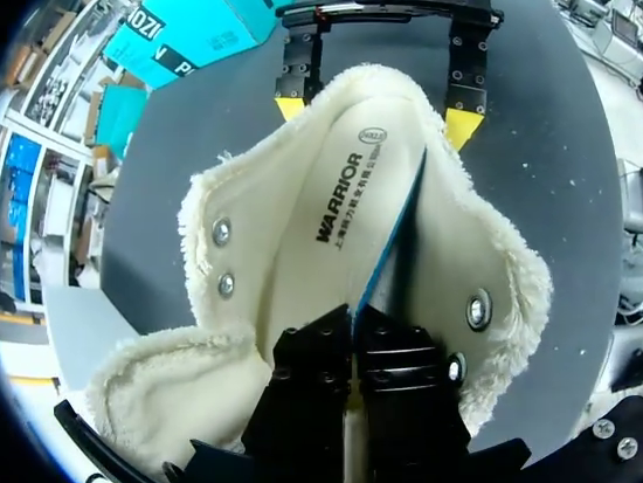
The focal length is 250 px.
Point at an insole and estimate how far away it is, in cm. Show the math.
Pixel: (358, 186)
Edges: (292, 212), (386, 250)
Apparent span = sqrt((386 - 292)^2 + (250 - 212)^2) = 101 px
True span ≈ 5.1 cm
Depth = focal length * true span / apparent span = 250 * 5.1 / 101 = 12.6 cm
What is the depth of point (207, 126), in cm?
22.0
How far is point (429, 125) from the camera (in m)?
0.112
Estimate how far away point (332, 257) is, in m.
0.116
